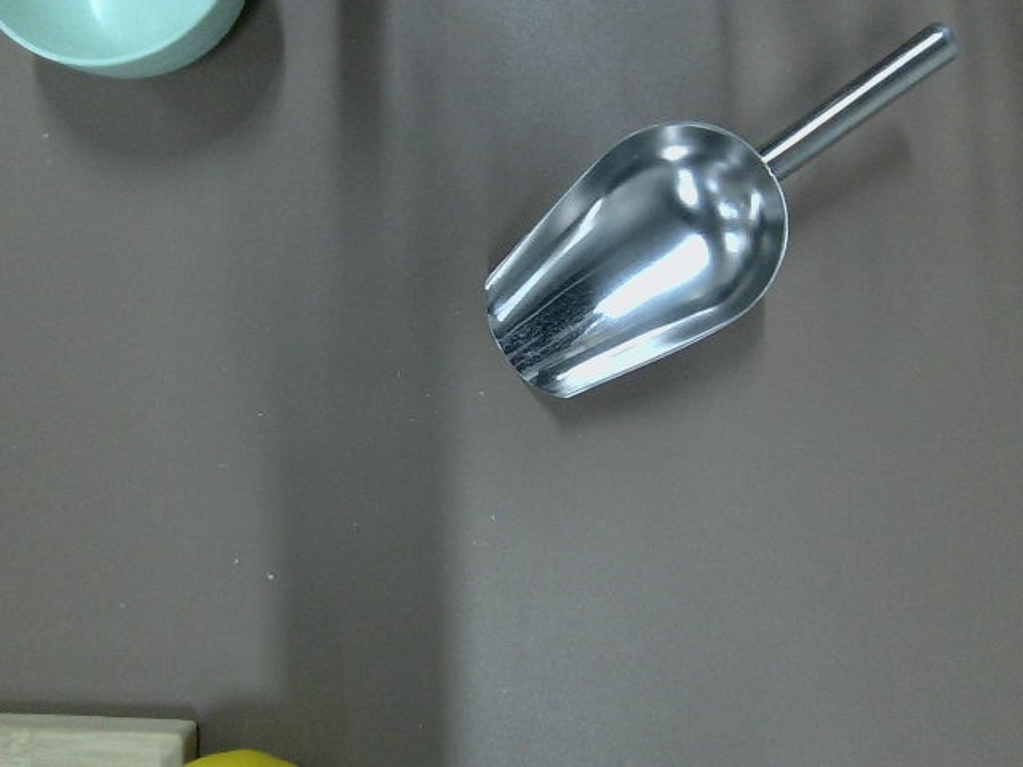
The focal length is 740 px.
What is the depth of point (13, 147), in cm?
38.7
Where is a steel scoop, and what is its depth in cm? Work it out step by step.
Pixel: (662, 246)
Edges: (659, 127), (784, 252)
Span in pixels = √((784 − 659)² + (252 − 127)²) = 177 px
Physical span ≈ 8.0 cm
Distance from the camera = focal length × physical span ÷ span in pixels = 740 × 8.0 ÷ 177 = 33.4 cm
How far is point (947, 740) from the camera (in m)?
0.36
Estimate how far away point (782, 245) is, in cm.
32.4
